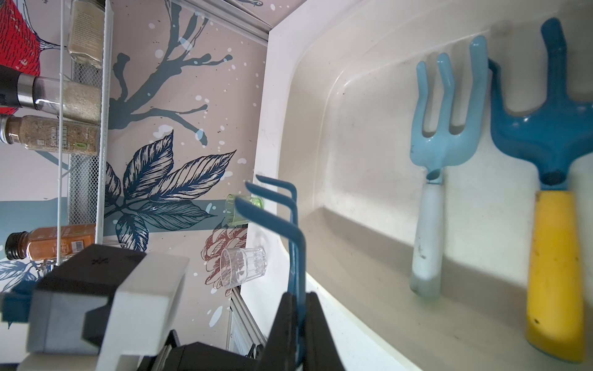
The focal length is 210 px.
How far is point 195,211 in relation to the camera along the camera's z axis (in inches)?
23.28

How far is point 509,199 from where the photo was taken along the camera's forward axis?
0.171 meters

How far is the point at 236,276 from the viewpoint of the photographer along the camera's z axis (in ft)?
1.526

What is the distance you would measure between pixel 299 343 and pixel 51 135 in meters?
0.492

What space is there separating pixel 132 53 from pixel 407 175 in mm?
599

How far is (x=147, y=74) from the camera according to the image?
0.481 m

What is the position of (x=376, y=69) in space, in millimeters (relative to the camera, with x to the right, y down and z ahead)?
(104, -139, 274)

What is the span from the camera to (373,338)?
17.9 centimetres

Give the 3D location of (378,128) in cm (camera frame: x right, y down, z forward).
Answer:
(10.6, -6.7, 27.2)

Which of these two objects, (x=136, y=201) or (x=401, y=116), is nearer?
(x=401, y=116)

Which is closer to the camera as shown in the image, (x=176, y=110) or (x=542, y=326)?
(x=542, y=326)

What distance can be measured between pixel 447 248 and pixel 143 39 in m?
0.665

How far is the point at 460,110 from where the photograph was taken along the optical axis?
0.202 metres

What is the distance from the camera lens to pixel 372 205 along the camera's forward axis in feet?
0.900

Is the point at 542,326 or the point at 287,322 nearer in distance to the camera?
the point at 287,322

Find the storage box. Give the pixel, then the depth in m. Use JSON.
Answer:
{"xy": [321, 106], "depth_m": 0.335}

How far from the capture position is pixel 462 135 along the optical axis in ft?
0.623

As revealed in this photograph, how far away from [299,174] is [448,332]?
243 millimetres
